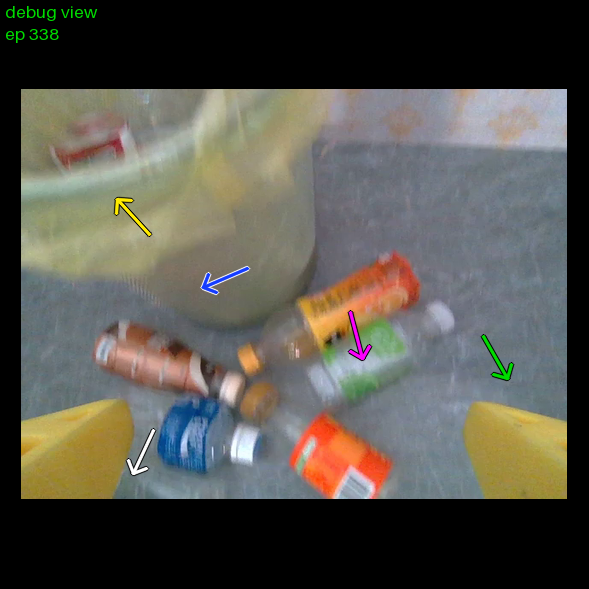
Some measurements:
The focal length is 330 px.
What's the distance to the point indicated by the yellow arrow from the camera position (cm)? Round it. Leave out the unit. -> 17
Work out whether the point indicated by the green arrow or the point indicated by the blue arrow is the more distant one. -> point indicated by the green arrow
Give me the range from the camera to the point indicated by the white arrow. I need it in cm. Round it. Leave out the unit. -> 36
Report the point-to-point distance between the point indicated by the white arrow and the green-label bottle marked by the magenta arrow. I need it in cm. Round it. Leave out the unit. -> 28
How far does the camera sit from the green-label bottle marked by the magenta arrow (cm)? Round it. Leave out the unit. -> 32
